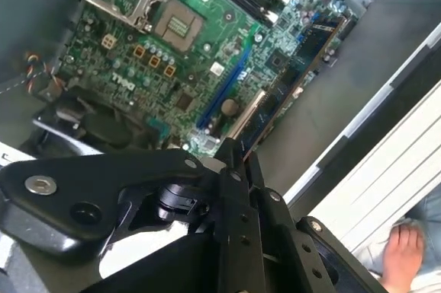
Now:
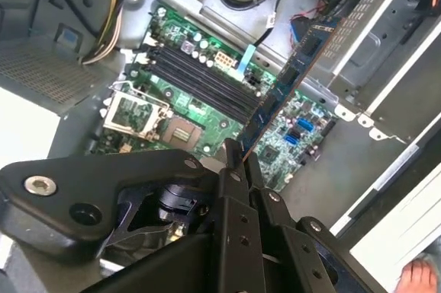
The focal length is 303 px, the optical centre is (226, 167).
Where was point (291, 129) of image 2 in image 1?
[306, 29]
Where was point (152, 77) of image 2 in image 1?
out of view
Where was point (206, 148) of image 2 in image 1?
[206, 47]
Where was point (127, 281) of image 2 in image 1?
on the gripper
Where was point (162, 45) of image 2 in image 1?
out of view
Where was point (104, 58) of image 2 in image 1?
out of view
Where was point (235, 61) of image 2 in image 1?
out of view
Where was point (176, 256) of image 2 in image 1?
on the gripper
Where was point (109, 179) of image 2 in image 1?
on the gripper
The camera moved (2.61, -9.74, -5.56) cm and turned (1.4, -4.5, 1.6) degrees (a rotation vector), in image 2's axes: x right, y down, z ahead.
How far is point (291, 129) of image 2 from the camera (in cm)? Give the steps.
In image 1: (306, 29)
Lens distortion: small
Corrected for the turn = (306, 29) rotated by (-1.4, 4.5, -1.6) degrees = (327, 32)
Parallax in y = 32 - 129 = -97 px
Pixels from centre = 32 - 167 = -135 px
Depth = (focal length * move down - pixels from centre * move ahead) / parallax = (303 * (-9.74) - (-135) * (-5.56)) / (-97) = (-2951.22 - 750.6) / (-97) = -3701.82 / (-97) = 38.2 cm
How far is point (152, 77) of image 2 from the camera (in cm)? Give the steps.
In image 1: out of view, so can't triangulate
Estimated depth ≈ 34.1 cm
